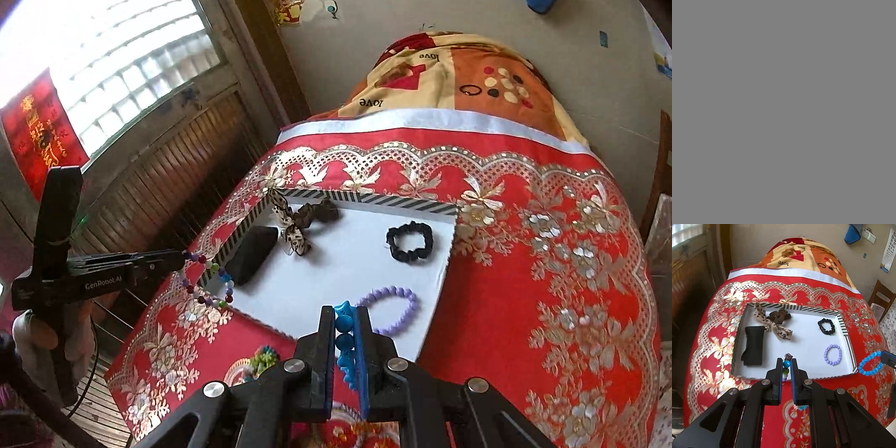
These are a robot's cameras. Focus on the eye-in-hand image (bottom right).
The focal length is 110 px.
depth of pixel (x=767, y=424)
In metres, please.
0.182
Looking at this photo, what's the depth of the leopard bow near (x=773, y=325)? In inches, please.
11.8
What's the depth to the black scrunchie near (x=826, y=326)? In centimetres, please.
35.0
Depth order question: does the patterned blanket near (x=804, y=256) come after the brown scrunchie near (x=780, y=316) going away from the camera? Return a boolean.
true
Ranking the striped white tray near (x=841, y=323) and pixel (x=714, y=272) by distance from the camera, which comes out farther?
pixel (x=714, y=272)
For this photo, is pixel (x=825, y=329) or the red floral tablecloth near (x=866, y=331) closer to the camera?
pixel (x=825, y=329)
